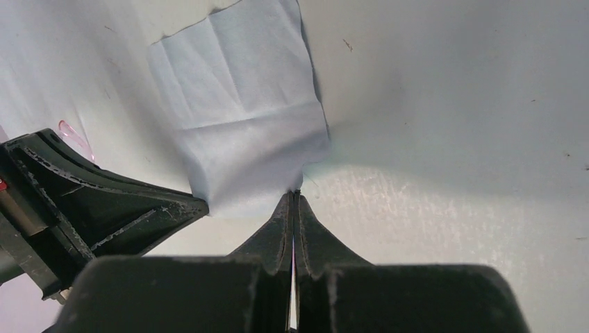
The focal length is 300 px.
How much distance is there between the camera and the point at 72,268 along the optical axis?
0.185m

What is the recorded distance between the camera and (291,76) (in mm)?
156

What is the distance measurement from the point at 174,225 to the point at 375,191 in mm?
155

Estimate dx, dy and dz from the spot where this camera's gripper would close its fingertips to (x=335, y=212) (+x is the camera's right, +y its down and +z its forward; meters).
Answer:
(0.024, 0.010, 0.027)

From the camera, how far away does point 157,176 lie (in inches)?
11.34

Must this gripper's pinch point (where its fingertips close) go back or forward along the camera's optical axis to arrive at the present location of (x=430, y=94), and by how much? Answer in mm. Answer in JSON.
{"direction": "back", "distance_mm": 28}

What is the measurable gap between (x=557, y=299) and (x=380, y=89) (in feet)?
0.385

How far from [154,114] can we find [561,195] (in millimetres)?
260

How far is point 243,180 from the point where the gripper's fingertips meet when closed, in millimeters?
72

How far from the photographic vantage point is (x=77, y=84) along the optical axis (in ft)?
0.999

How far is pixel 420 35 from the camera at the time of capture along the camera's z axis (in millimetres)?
115

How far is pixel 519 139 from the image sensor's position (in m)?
0.110

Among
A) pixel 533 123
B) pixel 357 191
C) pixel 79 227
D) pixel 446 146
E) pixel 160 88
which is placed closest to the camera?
pixel 533 123

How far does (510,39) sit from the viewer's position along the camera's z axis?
3.95 inches

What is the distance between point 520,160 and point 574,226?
32 millimetres

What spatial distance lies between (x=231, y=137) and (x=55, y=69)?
0.262 metres

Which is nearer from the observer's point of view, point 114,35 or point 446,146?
point 446,146

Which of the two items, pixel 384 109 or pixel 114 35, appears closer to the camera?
pixel 384 109

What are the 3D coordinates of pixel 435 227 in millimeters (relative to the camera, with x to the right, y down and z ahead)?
(67, 29, 145)

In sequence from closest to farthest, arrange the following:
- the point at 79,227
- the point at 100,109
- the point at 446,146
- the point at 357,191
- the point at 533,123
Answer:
the point at 533,123 → the point at 446,146 → the point at 357,191 → the point at 79,227 → the point at 100,109

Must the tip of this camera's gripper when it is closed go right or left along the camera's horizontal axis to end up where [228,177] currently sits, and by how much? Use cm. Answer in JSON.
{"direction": "left", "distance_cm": 4.9}

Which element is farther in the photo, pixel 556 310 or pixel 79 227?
pixel 79 227

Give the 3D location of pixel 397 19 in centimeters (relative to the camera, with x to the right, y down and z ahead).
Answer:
(4.0, -5.8, 11.7)

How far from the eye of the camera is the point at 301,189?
0.185 metres

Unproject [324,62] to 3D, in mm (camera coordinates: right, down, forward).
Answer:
(13, -49, 142)

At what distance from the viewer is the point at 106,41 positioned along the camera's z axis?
0.794 ft

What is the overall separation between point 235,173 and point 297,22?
0.369 feet
